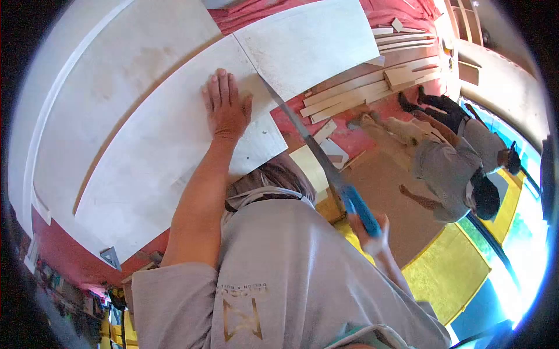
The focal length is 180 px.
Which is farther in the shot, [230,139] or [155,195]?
[155,195]

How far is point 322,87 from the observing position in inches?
51.06

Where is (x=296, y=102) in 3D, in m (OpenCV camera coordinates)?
(0.120, -0.608, 1.297)

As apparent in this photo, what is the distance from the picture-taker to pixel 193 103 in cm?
40.1

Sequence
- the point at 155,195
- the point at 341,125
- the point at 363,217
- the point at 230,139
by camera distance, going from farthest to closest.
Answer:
the point at 341,125 → the point at 155,195 → the point at 230,139 → the point at 363,217

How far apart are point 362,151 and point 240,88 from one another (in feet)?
5.552

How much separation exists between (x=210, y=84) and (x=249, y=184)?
34.8cm

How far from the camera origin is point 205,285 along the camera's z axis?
0.168 metres

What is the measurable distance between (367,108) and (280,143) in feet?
4.403

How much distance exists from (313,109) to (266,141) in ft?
3.206

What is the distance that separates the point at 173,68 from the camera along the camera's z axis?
32.7cm

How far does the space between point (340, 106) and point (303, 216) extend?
4.554 feet

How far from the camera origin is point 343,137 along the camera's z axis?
1.637 metres

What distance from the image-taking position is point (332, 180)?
1.798 metres

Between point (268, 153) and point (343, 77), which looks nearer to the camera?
point (268, 153)

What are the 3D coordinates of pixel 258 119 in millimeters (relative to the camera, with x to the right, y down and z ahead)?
(-65, -182, 513)

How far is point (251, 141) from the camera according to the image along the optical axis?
21.38 inches

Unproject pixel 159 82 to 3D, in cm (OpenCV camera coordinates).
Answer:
(-31.4, -25.2, 33.3)

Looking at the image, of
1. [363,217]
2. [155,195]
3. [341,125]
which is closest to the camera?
[363,217]

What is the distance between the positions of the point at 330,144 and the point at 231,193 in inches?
51.53

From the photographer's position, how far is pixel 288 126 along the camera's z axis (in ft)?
4.634

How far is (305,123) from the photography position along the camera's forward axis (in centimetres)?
143.0
